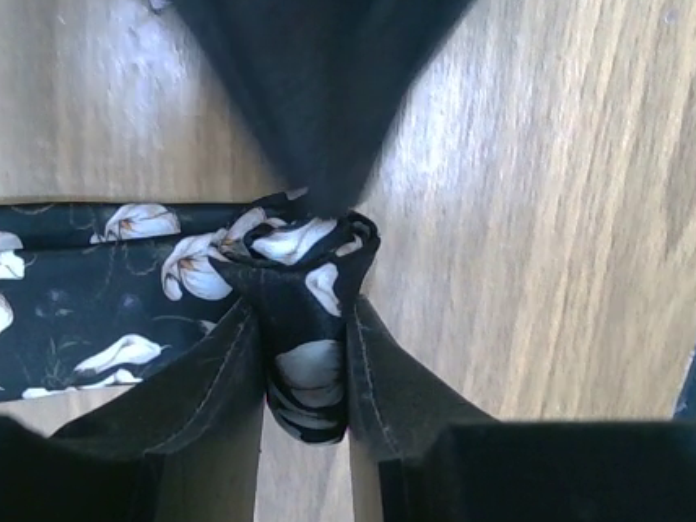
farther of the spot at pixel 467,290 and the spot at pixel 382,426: the spot at pixel 467,290
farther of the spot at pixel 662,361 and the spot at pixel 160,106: the spot at pixel 662,361
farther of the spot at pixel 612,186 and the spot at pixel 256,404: the spot at pixel 612,186
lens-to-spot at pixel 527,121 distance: 14.7cm
